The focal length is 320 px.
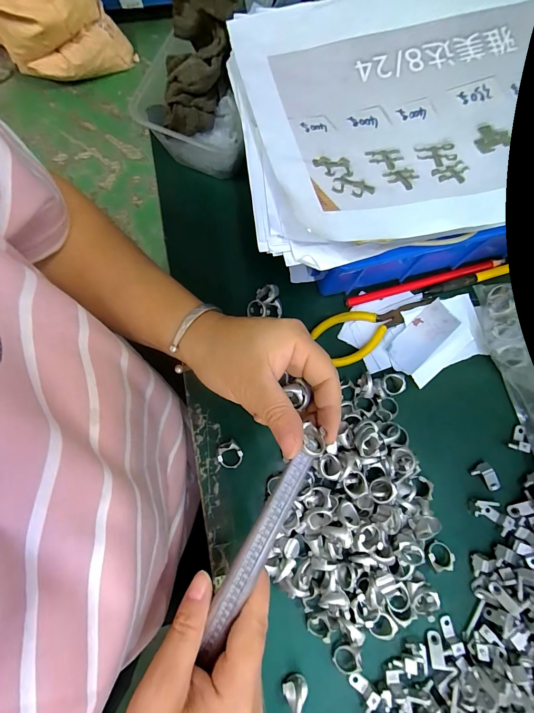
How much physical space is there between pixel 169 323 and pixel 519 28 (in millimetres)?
341

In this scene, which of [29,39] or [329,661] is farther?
[29,39]

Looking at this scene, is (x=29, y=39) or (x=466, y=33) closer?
(x=466, y=33)

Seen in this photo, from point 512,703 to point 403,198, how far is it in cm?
36.1

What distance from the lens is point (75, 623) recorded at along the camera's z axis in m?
0.162

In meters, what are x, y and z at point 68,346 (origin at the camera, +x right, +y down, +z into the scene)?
(-0.108, -0.006, 0.176)

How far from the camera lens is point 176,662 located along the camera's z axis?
0.183m

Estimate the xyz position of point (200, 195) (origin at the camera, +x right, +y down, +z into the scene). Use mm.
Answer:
(-70, -168, 337)

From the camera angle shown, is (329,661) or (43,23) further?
(43,23)

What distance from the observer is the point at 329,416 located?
0.202 meters

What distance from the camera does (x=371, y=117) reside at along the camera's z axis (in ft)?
0.770

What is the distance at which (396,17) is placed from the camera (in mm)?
244

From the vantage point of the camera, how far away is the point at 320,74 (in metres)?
0.237

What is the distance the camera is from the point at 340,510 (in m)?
0.259

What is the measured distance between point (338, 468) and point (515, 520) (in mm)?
163

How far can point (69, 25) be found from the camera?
118.9cm

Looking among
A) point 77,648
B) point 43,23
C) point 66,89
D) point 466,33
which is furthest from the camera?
point 66,89

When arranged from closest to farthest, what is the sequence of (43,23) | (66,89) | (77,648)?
(77,648)
(43,23)
(66,89)

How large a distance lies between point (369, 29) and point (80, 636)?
0.429m

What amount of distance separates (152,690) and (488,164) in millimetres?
389

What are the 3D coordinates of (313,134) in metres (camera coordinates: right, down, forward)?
(0.033, -0.156, 0.226)

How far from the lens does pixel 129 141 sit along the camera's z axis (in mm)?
1249

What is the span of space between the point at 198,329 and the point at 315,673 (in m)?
0.289
